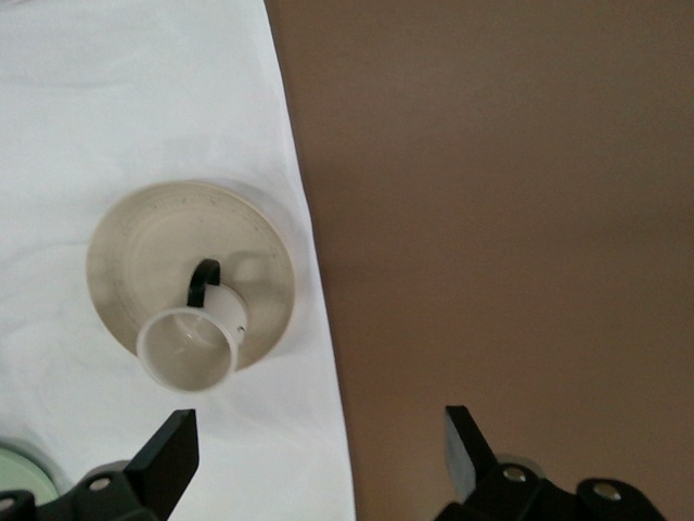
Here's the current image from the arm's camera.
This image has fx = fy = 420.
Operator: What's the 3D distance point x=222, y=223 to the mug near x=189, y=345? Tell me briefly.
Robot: The segment joining point x=222, y=223 and the mug near x=189, y=345 has a length of 5.8 inches.
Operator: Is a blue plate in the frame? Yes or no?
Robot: No.
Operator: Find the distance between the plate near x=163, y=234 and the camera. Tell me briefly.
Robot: Looking through the camera, the plate near x=163, y=234 is about 18.1 inches away.
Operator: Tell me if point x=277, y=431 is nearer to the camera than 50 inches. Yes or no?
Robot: Yes.
